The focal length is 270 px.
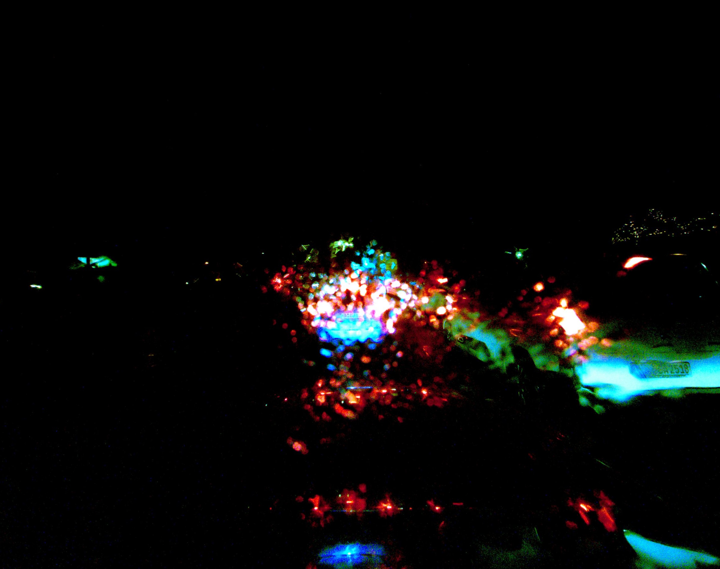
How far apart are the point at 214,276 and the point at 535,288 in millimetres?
19779

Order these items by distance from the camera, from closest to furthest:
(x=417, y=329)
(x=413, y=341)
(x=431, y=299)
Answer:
1. (x=413, y=341)
2. (x=417, y=329)
3. (x=431, y=299)

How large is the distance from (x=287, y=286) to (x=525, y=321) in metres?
40.7

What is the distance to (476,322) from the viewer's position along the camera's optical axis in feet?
14.8

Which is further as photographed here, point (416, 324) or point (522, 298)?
point (416, 324)

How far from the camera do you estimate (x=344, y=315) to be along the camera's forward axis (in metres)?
5.69

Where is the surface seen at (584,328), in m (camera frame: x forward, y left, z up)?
(2.64, -2.15, -0.44)

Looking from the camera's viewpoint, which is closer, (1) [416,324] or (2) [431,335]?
(2) [431,335]

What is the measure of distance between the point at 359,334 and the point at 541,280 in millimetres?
3545

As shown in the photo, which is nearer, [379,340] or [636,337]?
[636,337]

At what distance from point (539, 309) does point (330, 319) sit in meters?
3.85

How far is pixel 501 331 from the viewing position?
3677mm

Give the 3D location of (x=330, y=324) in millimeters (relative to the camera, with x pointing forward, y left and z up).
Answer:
(5777, 732, -870)

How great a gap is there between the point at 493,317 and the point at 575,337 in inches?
52.4

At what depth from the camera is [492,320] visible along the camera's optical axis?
3.97 metres

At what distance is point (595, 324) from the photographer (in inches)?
103

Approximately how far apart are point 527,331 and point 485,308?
1.14 m

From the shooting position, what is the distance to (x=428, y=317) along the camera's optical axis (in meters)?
9.96

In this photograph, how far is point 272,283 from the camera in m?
31.7

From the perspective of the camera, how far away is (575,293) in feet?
8.91

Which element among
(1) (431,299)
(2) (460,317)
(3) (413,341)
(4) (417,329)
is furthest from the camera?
(1) (431,299)

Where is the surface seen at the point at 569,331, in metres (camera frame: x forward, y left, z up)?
(2.66, -2.02, -0.48)

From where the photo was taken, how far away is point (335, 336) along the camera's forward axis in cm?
563
